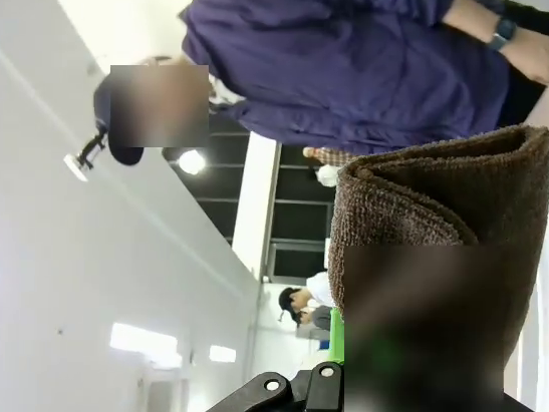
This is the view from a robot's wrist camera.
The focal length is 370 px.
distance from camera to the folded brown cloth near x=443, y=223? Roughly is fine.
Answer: 0.1 m
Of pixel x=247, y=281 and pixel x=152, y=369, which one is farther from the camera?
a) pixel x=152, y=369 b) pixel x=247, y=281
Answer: b
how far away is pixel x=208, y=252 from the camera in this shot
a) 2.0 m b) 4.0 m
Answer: b
